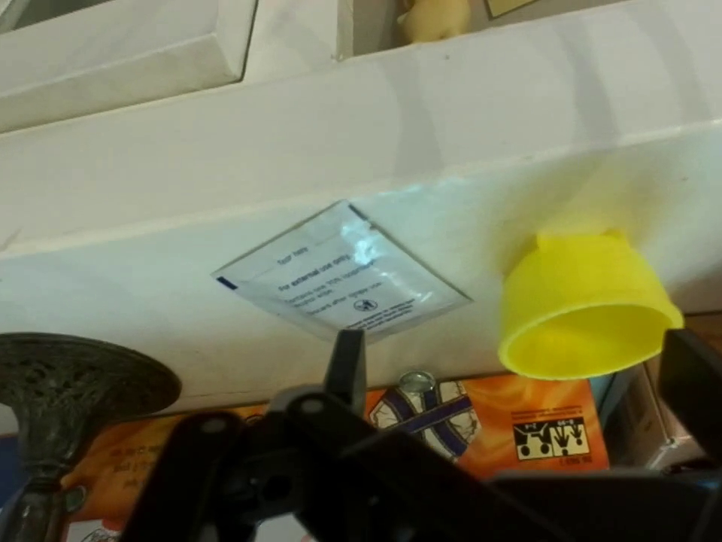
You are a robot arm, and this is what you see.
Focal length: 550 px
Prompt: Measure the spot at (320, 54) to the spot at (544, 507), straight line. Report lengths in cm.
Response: about 22.6 centimeters

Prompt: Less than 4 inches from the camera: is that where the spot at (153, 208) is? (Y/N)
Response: N

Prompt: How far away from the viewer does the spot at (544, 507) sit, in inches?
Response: about 3.3 inches

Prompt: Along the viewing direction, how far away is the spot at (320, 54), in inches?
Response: about 10.2 inches

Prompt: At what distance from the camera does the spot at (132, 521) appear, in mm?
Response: about 88 millimeters

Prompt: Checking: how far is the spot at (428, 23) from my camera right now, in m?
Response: about 0.452 meters

